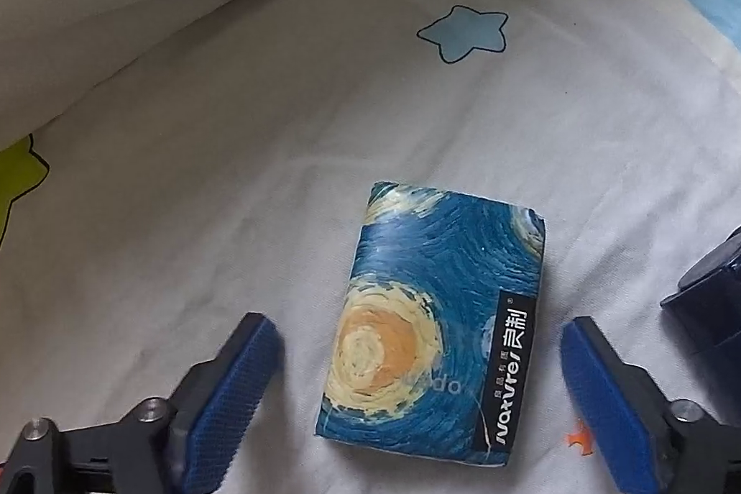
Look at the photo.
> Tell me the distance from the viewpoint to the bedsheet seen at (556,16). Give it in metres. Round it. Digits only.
0.16
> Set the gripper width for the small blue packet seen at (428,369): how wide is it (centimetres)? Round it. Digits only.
4
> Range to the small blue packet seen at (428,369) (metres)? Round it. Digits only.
0.09
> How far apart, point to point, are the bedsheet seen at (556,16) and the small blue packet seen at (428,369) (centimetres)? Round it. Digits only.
14
